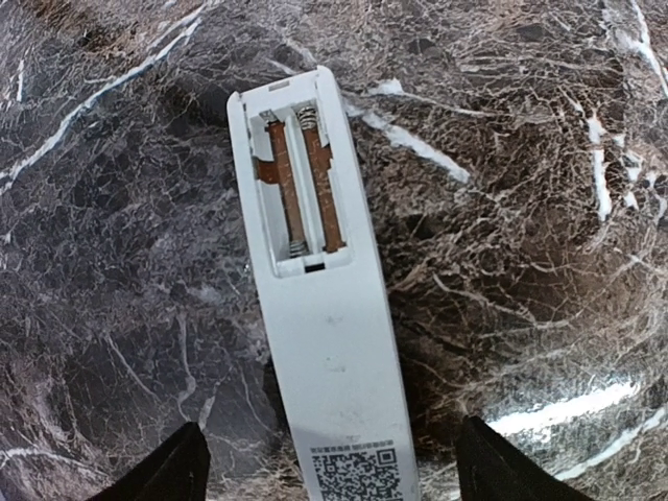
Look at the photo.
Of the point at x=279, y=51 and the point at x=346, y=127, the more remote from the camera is the point at x=279, y=51.
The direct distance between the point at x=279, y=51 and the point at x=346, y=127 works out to 0.055 metres.
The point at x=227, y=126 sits 0.127 metres from the camera.
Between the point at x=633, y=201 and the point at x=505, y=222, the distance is 0.056 metres.
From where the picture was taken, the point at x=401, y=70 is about 0.115 metres away.
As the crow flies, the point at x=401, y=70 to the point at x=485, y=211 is 0.058 metres.
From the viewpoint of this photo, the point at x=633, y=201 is 0.097 metres away.
